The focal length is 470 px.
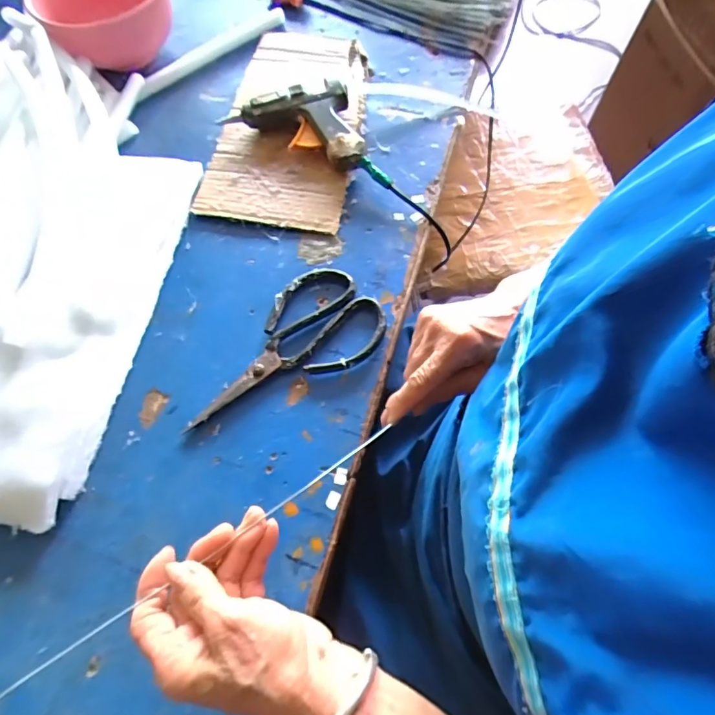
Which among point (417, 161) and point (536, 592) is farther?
point (417, 161)

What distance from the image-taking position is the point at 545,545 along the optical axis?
0.617 ft

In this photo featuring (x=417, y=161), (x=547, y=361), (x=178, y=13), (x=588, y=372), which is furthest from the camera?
(x=178, y=13)

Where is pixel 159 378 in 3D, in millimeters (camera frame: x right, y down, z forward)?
(-169, 18, 404)

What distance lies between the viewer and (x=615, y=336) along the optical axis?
195 mm

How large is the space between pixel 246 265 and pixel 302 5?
389 millimetres

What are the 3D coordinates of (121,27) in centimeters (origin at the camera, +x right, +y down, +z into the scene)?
(-24.2, -33.7, 48.4)

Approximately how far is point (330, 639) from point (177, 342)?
0.891 ft

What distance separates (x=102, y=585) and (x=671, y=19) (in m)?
1.283

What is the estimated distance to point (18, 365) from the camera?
37.1 centimetres

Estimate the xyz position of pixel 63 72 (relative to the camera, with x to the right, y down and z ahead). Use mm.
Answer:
(-301, -291, 483)

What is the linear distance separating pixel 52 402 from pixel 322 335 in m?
0.215

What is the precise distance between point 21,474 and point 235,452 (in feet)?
0.495

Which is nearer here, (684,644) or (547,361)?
(684,644)

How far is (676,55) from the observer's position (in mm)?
918

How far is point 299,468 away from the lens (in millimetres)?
368

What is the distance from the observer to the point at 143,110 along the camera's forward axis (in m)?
0.533

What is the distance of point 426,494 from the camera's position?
386 mm

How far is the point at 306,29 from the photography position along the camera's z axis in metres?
0.574

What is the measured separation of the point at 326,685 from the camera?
0.763 feet

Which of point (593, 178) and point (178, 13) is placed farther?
point (593, 178)

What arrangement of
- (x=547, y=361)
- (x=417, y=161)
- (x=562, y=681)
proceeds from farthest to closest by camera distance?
1. (x=417, y=161)
2. (x=547, y=361)
3. (x=562, y=681)

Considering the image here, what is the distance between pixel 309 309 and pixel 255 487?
0.159 m
